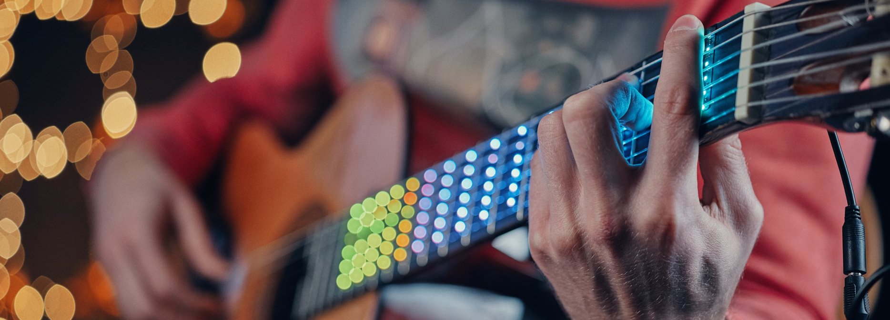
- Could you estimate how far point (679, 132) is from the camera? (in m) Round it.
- roughly 0.27 m
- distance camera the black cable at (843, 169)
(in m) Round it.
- roughly 0.30 m
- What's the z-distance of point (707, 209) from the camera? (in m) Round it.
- roughly 0.30 m
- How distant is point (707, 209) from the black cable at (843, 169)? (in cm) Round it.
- roughly 5 cm
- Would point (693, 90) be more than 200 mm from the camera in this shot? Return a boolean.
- true
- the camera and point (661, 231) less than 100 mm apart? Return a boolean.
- false
